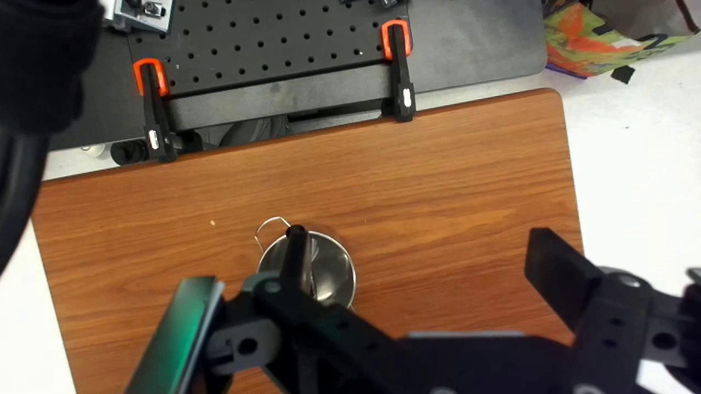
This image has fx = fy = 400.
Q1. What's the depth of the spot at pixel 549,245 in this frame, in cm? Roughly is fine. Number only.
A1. 15

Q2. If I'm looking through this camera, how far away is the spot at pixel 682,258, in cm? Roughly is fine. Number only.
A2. 129

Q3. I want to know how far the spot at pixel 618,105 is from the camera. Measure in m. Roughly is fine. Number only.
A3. 1.25

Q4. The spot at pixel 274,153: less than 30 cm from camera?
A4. no

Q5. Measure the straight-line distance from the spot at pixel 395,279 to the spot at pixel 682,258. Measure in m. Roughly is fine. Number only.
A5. 1.31

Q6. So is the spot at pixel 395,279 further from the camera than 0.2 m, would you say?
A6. yes

